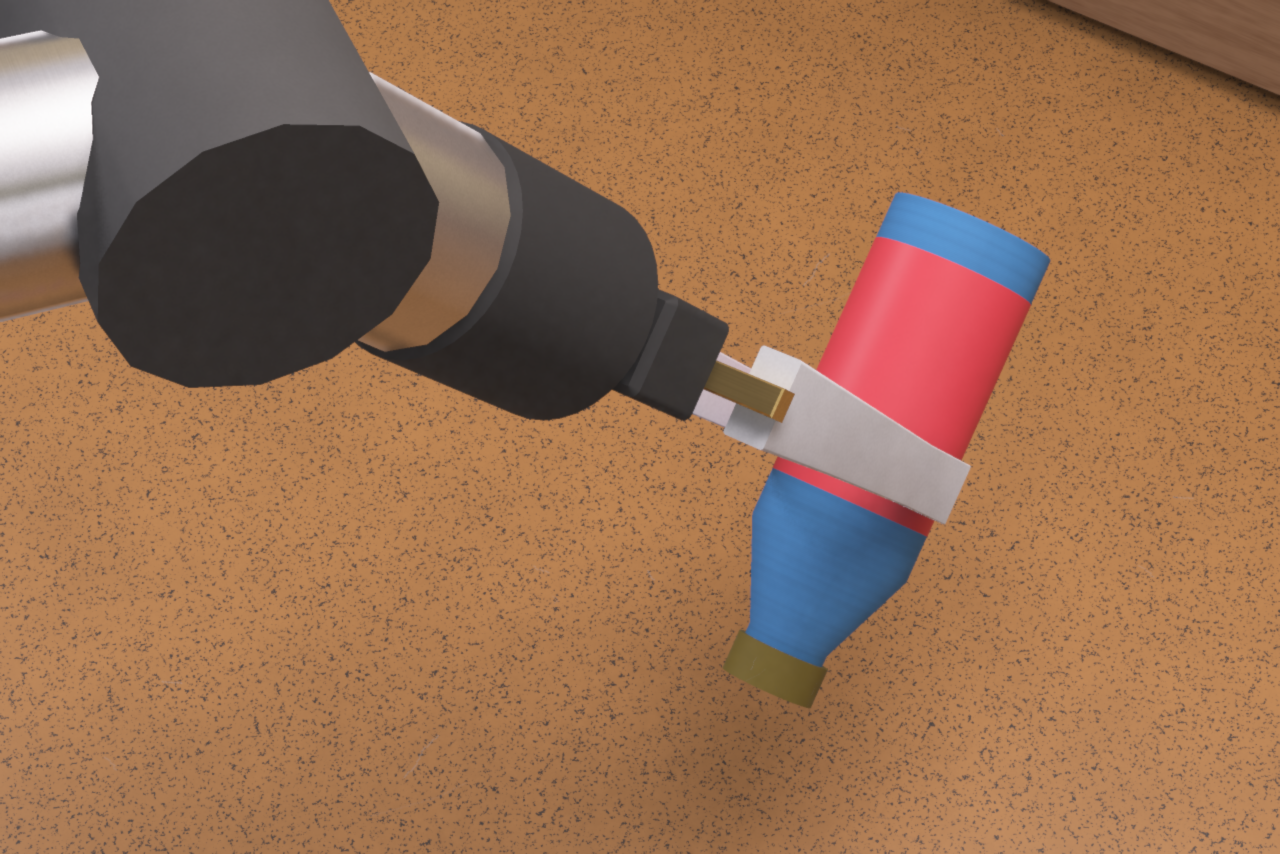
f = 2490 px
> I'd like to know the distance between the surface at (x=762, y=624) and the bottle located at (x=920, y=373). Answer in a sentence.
My estimate is 9.1 centimetres.
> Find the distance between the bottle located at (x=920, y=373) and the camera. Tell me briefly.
Depth: 74.3 centimetres.
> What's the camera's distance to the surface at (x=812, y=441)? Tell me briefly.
About 66.0 centimetres.
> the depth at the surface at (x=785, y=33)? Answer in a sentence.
The camera is 112.5 centimetres from the surface at (x=785, y=33).
